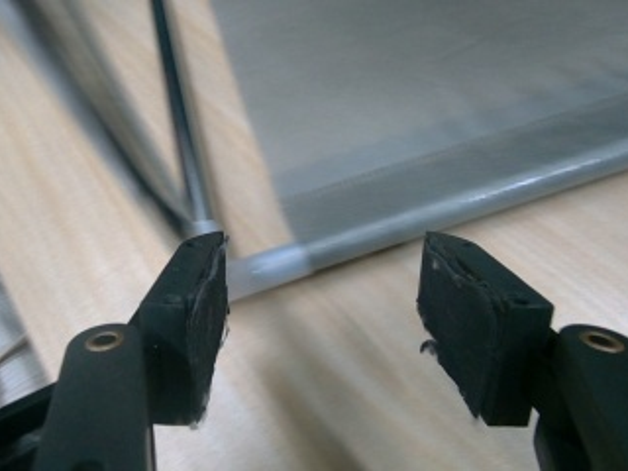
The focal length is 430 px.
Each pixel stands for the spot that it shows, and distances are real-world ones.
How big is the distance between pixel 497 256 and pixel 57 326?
0.145 m

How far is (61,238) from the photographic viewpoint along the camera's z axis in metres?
0.154

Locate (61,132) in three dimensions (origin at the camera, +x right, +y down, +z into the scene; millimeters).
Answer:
(-113, -46, 184)

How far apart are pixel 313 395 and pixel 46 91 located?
0.191 m

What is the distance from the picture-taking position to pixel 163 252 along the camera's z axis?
0.480 feet

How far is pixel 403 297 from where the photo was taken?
134 millimetres

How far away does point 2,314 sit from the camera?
0.179 metres

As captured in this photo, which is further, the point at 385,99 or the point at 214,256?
the point at 385,99

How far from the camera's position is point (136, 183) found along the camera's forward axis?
160 mm

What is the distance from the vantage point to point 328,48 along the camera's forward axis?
19.7 centimetres

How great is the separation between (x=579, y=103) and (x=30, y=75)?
0.822ft

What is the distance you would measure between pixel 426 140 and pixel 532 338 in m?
0.111

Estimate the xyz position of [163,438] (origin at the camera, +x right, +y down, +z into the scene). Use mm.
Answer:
(-42, 56, 115)

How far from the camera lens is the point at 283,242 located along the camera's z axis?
14.7 cm

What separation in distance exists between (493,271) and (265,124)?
123mm

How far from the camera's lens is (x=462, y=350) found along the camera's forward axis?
78 millimetres

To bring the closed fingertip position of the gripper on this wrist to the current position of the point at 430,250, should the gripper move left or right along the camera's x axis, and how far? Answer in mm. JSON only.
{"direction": "right", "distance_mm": 22}

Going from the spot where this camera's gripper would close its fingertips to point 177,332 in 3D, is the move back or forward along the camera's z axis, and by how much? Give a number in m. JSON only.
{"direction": "back", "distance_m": 0.049}

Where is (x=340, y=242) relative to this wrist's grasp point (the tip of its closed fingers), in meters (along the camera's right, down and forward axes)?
(0.007, -0.004, 0.025)

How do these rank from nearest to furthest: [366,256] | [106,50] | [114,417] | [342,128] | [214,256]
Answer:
[114,417] < [214,256] < [366,256] < [342,128] < [106,50]

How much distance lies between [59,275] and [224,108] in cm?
9.4

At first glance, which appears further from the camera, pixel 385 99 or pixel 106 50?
pixel 106 50

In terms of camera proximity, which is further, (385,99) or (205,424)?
(385,99)

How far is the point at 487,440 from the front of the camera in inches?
4.36

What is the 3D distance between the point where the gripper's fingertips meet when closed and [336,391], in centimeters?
3.9

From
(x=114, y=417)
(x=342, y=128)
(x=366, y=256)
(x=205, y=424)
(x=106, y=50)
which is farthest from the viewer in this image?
(x=106, y=50)

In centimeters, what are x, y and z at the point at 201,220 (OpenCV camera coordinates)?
(-4.0, -0.5, 14.7)
